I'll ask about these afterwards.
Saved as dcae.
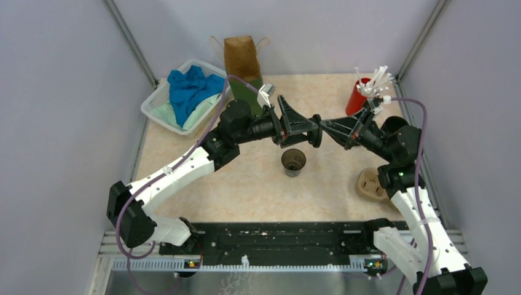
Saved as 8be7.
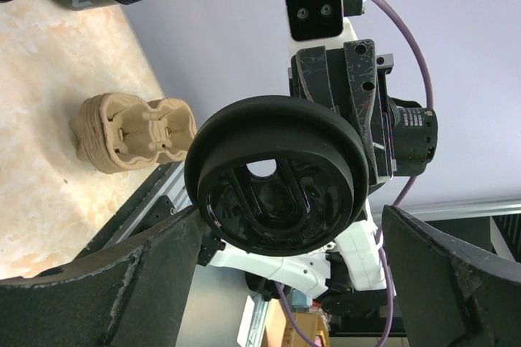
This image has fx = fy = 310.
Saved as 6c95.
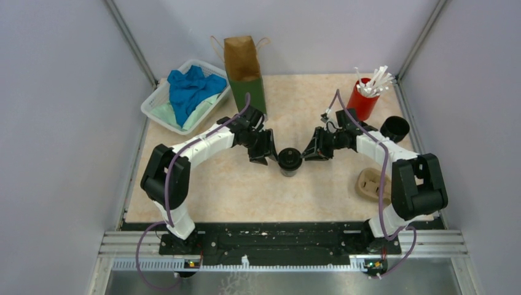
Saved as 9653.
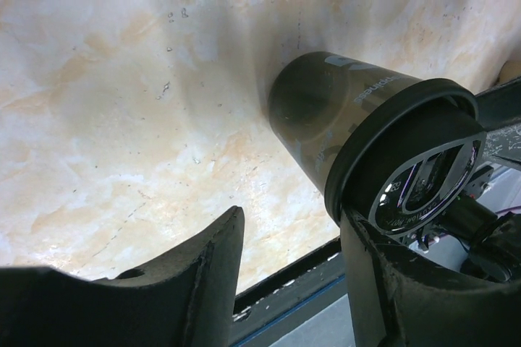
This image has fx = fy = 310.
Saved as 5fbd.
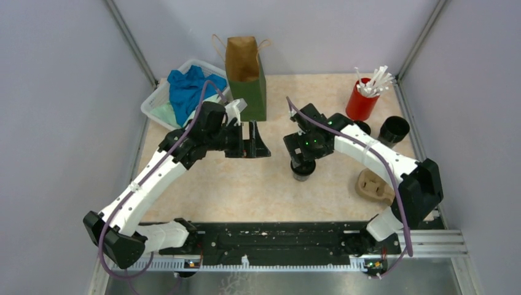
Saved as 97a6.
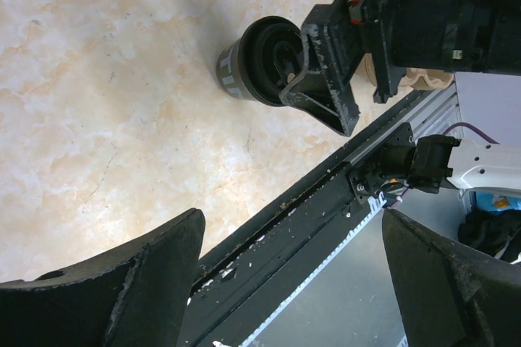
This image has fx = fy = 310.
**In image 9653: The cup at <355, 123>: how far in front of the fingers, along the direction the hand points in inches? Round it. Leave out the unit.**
1

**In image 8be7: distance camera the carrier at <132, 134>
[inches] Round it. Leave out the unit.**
19

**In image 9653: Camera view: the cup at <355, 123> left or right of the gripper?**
right

